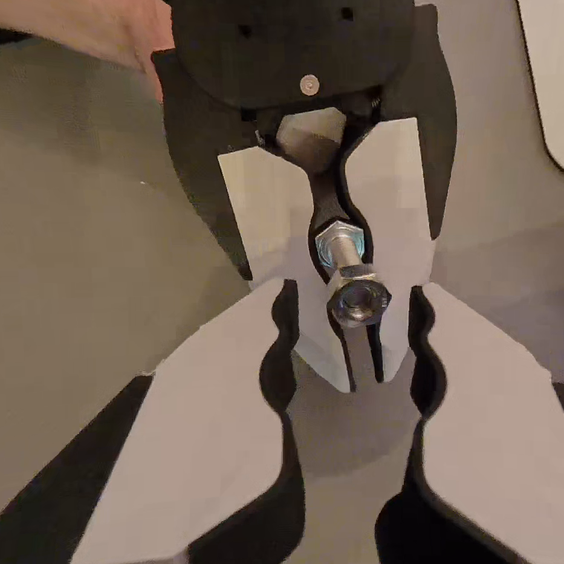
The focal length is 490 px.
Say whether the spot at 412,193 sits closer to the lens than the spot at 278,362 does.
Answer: no
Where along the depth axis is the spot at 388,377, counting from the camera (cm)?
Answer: 17.8cm
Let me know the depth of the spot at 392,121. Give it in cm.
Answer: 15.9cm
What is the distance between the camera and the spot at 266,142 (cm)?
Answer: 17.1cm
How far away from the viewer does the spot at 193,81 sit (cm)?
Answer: 16.0cm
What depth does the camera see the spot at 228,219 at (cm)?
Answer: 16.4cm
